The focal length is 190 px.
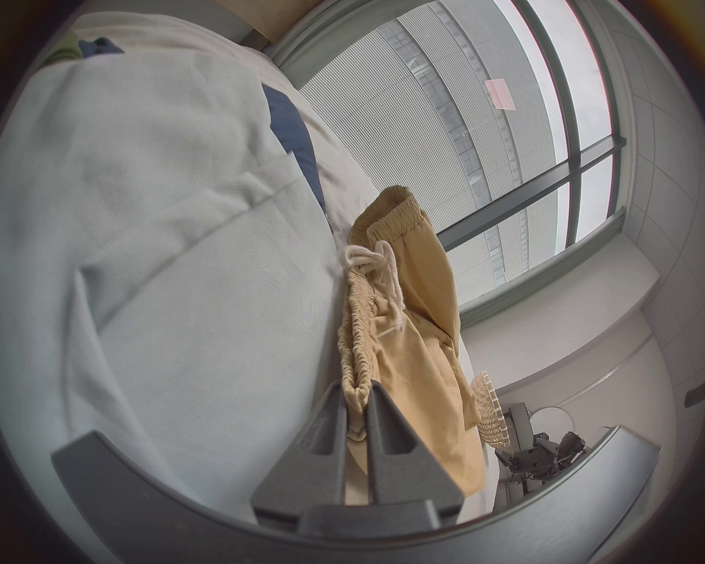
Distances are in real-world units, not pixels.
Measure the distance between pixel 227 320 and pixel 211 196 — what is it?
0.060 meters

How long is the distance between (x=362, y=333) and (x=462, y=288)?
6.222 ft

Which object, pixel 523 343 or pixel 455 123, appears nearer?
pixel 455 123

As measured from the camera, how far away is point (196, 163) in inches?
2.58

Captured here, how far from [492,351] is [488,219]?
1.320 metres

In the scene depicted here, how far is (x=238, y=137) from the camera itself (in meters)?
0.088

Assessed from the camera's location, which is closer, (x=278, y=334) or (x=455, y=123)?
(x=278, y=334)

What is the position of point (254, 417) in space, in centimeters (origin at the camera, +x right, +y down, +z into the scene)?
(-4.0, 5.4, 6.1)

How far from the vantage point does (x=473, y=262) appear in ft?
4.846

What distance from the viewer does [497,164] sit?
0.812m

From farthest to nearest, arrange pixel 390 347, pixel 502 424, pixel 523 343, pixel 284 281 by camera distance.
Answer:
pixel 523 343, pixel 502 424, pixel 390 347, pixel 284 281

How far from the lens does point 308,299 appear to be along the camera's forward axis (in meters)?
0.118

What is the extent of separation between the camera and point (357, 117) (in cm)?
66.4

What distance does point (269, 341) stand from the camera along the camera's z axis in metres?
0.084

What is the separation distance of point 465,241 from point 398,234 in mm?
1384

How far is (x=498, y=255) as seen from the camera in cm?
141.9

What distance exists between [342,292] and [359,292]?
0.66 inches

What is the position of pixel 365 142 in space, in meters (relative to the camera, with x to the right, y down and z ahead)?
(0.060, -0.645, 0.754)

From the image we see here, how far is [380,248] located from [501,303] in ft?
6.980

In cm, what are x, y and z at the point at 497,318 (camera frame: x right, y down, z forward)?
(156.8, 39.6, 173.9)

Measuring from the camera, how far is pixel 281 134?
5.76 inches

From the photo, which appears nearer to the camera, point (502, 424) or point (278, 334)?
point (278, 334)

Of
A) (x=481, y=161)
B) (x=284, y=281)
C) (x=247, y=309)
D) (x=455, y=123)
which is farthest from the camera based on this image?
(x=481, y=161)
